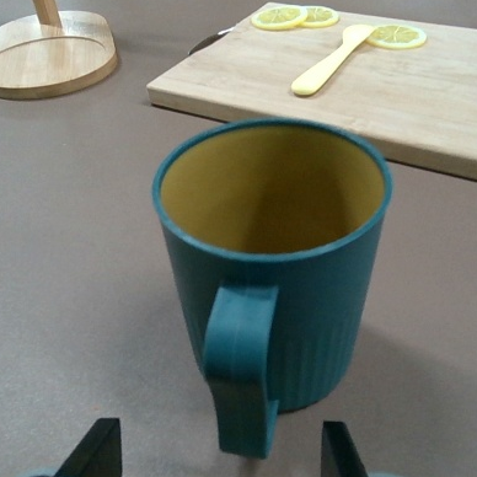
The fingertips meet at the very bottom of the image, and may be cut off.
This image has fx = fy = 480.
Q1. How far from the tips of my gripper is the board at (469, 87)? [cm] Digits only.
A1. 35.5

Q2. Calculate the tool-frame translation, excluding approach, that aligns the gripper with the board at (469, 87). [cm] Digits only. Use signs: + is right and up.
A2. [18.5, 19.4]

